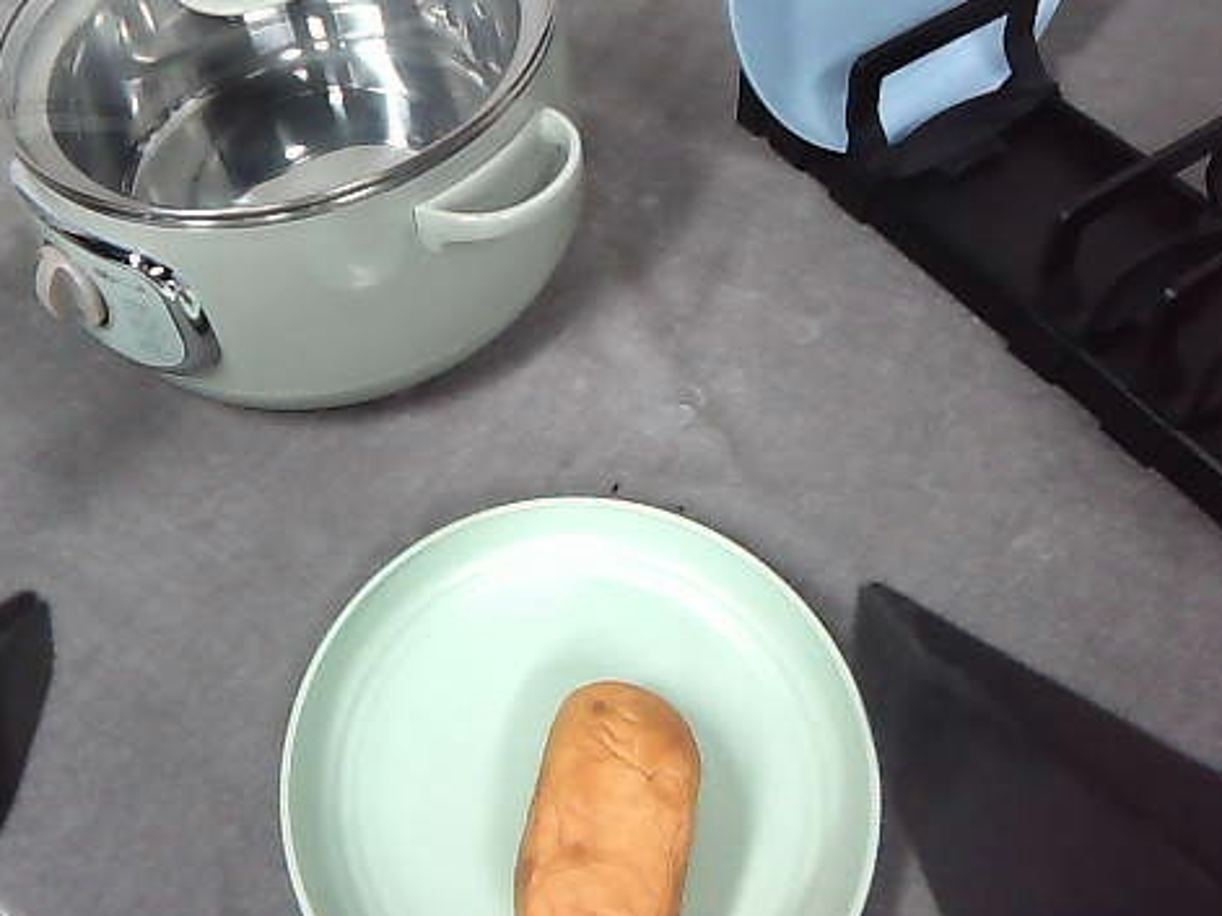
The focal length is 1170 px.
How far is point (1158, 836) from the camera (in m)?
0.078
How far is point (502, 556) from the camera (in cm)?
45.9
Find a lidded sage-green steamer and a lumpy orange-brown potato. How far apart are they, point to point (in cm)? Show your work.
Lidded sage-green steamer: pixel (281, 144), depth ~ 58.2 cm
Lumpy orange-brown potato: pixel (611, 823), depth ~ 35.8 cm
Offset across the image ~ 27.9 cm
Depth offset = 58.2 - 35.8 = 22.4 cm
Total distance = sqrt(offset across the image**2 + depth offset**2) = sqrt(27.9**2 + 22.4**2) = 35.8 cm
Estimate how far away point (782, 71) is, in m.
0.537
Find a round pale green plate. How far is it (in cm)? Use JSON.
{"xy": [408, 712], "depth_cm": 43.3}
